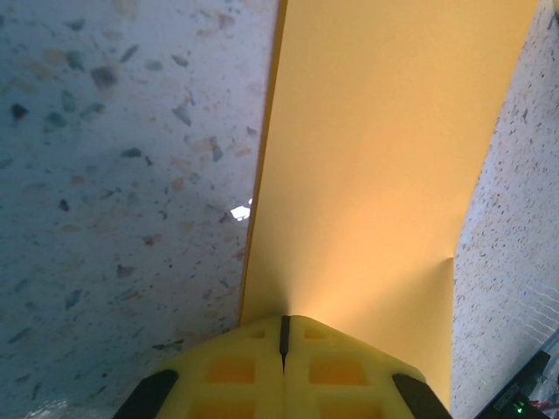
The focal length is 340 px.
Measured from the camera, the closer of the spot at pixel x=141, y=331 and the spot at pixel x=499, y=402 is the spot at pixel x=141, y=331.
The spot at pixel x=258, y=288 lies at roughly 0.082 m from the camera.
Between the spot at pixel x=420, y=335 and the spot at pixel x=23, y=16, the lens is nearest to the spot at pixel x=23, y=16.
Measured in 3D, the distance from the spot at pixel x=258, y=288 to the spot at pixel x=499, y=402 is 0.390 m.
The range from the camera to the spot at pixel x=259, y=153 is 0.068 m.
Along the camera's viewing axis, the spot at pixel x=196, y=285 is 0.072 m out.
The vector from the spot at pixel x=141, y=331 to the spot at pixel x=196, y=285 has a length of 0.014 m.
